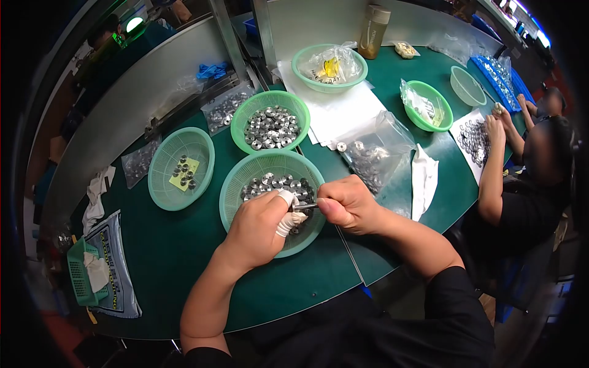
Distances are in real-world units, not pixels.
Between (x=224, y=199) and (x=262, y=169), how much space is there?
0.098m

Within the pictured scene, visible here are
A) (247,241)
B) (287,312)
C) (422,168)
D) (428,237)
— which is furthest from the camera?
(422,168)

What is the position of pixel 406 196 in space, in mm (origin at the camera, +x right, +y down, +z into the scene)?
(236, 20, 369)

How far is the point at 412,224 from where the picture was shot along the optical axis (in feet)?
0.921

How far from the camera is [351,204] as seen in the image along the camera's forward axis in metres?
0.235

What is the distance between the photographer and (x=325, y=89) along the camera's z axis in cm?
40.2

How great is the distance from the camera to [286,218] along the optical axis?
233mm

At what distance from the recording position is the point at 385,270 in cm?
32.9

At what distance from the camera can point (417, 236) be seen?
0.262m

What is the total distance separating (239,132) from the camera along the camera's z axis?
1.264 feet

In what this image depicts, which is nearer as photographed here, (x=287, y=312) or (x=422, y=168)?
(x=287, y=312)

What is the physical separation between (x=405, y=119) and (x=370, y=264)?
37.4cm

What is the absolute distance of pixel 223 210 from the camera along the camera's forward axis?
0.315m

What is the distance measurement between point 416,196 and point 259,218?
345mm

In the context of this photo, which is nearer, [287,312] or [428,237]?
[428,237]

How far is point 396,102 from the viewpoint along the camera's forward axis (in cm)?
41.9

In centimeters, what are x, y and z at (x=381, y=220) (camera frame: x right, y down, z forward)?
(12.3, 5.0, 26.1)

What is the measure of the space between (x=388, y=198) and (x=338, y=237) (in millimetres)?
138

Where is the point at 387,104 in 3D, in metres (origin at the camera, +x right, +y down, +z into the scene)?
(0.235, -0.220, 0.426)

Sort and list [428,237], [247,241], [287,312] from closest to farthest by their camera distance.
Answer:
[247,241]
[428,237]
[287,312]

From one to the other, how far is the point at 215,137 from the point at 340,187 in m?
0.339

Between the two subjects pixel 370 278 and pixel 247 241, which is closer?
pixel 247 241

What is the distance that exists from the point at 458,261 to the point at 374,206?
0.251 meters
